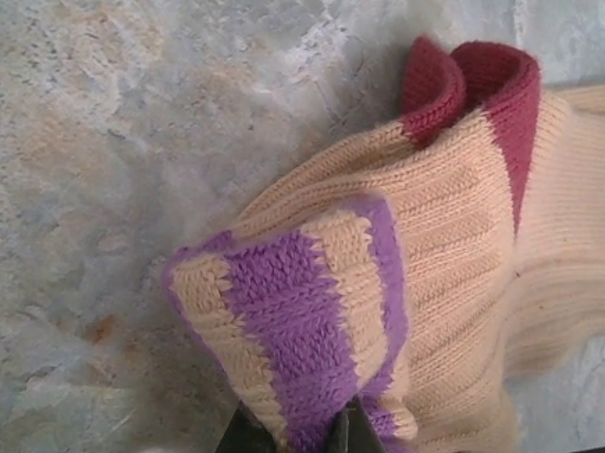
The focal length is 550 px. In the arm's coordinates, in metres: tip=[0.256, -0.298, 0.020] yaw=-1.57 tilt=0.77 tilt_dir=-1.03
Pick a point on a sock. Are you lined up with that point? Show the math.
Sock: at (298, 309)
Going straight down, the gripper lands at: (246, 385)
Error right in the image ≈ -0.011 m, after correcting for the viewing angle (in raw pixels, the point is right of the landing spot)
Error up in the image ≈ 0.024 m
Image right, in the arm's axes = (cos(yaw), sin(yaw)) = (cos(-1.57), sin(-1.57)) = (0.001, -1.000)
Image up, in the arm's axes = (-sin(yaw), cos(yaw)) = (1.000, 0.001)
Move = error right × image right + error up × image up = -0.011 × (0.001, -1.000) + 0.024 × (1.000, 0.001) = (0.024, 0.011) m
New position = tip + move = (0.256, -0.298) + (0.024, 0.011) = (0.280, -0.287) m
Distance to move = √(0.024² + 0.011²) = 0.026 m
Lined up (within 0.02 m)? 0.026 ≥ 0.02, so no
